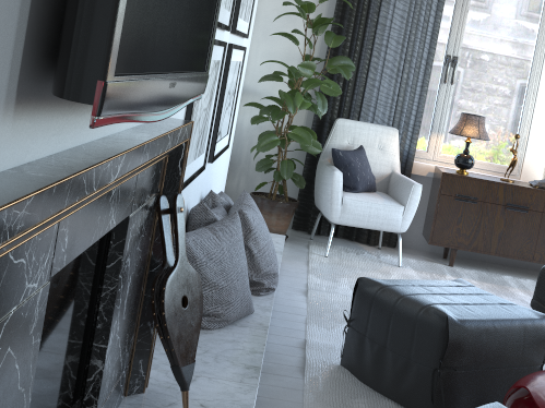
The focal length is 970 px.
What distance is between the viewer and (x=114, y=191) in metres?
1.98

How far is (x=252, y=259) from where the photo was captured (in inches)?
160

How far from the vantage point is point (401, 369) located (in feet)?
11.3

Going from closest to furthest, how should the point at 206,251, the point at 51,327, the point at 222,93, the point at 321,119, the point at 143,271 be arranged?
the point at 51,327
the point at 143,271
the point at 206,251
the point at 222,93
the point at 321,119

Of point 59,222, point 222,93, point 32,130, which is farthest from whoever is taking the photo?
point 222,93

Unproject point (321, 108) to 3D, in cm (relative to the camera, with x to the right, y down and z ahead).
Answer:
(30, -59, 592)

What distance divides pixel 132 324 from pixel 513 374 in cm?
155

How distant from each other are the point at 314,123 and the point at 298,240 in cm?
81

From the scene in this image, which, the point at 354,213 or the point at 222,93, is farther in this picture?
the point at 354,213

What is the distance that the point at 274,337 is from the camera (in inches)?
160

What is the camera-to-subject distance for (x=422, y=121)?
662cm

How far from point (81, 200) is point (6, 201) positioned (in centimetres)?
34

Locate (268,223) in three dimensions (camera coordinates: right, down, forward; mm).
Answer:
(-23, 117, 6108)

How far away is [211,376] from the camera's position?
2997 mm

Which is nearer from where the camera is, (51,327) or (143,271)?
(51,327)

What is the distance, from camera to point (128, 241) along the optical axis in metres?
2.28

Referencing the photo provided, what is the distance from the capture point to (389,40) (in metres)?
6.39

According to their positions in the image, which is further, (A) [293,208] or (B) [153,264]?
(A) [293,208]

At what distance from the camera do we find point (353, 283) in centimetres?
530

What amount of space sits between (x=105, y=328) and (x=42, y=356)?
0.43 m

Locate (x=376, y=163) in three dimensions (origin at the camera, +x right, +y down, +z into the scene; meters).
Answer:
(0.68, -0.27, 6.36)

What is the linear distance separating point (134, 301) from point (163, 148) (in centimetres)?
52

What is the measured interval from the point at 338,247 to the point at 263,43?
58.4 inches
